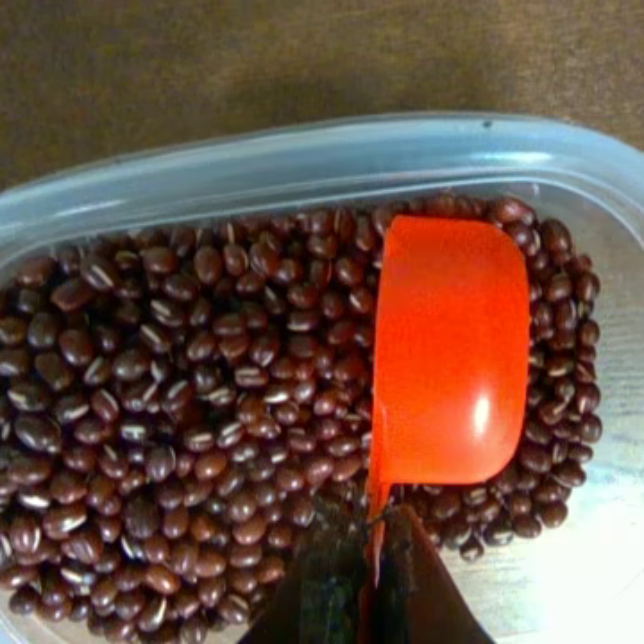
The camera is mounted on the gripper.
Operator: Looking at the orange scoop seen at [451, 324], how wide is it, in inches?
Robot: about 1.2 in
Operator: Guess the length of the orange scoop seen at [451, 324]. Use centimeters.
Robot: about 5.3 cm
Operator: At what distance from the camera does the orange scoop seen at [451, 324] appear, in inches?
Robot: about 4.3 in
